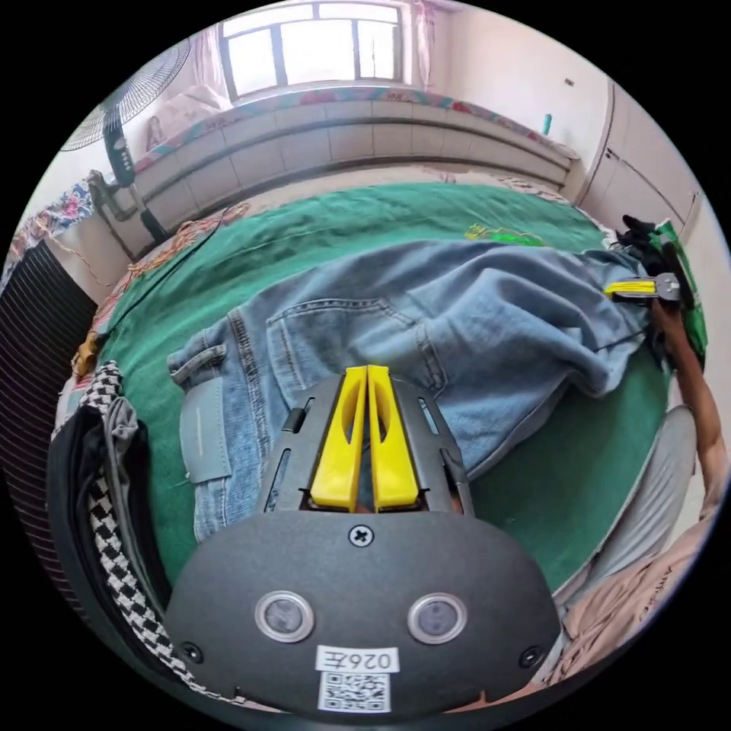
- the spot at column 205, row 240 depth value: 355 mm
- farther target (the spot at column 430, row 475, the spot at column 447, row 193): The spot at column 447, row 193
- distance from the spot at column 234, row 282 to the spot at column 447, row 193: 510 mm
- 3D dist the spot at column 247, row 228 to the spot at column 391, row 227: 297 mm
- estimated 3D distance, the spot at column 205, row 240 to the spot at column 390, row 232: 422 mm
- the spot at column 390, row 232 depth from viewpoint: 344 mm
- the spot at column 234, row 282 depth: 307 mm
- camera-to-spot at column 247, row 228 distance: 346 mm
